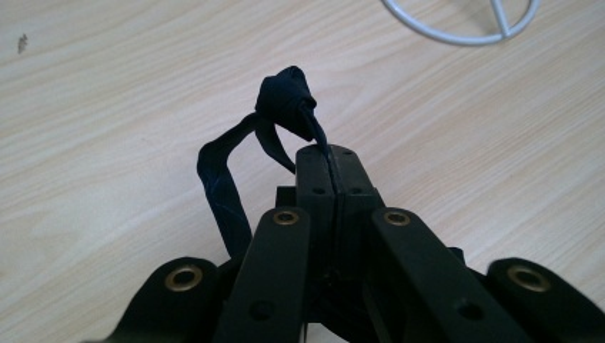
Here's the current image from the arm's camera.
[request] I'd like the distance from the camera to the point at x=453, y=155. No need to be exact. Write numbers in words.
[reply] Twenty centimetres.
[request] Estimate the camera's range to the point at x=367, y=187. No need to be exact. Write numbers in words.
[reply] Nine centimetres.
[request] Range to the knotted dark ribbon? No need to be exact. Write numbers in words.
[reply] Twelve centimetres.
